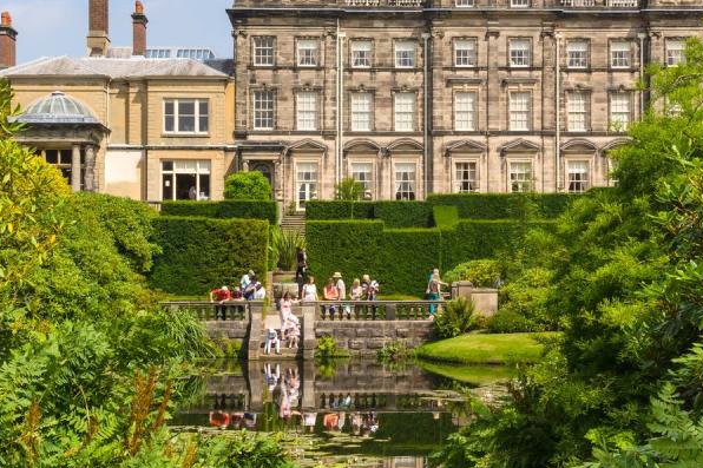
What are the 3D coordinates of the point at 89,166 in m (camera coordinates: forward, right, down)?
(40.32, -11.48, -2.96)

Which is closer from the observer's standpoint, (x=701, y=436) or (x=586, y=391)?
(x=701, y=436)

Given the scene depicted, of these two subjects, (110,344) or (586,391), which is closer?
(110,344)

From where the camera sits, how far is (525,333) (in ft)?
85.6

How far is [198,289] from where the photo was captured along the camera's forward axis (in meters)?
31.5

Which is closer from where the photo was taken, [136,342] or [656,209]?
[136,342]

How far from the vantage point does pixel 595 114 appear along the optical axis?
149ft

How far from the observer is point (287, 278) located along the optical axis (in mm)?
34332

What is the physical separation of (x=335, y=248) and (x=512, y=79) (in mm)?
16432

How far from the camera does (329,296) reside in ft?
101

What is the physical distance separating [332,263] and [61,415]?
28.1 metres

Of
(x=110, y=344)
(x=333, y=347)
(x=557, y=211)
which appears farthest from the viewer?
(x=557, y=211)

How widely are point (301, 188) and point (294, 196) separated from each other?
605 millimetres

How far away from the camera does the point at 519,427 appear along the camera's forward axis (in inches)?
375

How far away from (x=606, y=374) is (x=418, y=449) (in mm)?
6670

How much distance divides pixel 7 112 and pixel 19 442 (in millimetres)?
3818

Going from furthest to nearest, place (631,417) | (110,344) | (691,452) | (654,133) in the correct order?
(654,133), (631,417), (110,344), (691,452)

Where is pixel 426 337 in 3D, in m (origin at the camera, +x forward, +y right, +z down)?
(27.78, 2.28, 3.14)

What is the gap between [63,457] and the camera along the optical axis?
183 inches

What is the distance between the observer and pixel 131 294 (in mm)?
21134

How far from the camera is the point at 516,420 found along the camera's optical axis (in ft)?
31.5

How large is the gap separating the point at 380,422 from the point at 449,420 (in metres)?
1.28

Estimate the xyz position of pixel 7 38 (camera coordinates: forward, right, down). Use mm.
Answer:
(47967, -17932, -10232)
